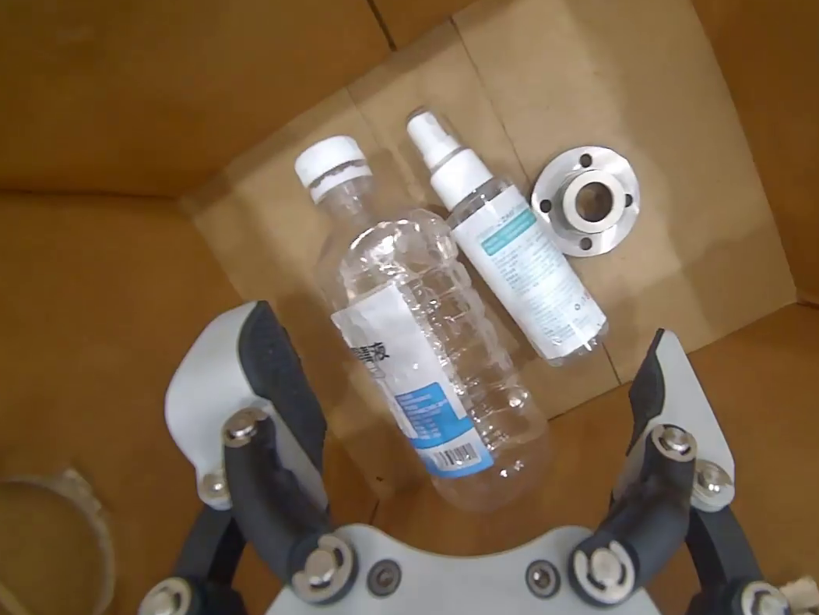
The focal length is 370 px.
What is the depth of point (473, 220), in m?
0.174
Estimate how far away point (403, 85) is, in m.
0.189
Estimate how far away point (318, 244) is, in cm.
20.9
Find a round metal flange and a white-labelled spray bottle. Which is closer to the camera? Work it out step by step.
Round metal flange: pixel (585, 202), depth ≈ 19.7 cm
White-labelled spray bottle: pixel (511, 249), depth ≈ 17.5 cm
Depths: 17.5 < 19.7
Closer: white-labelled spray bottle
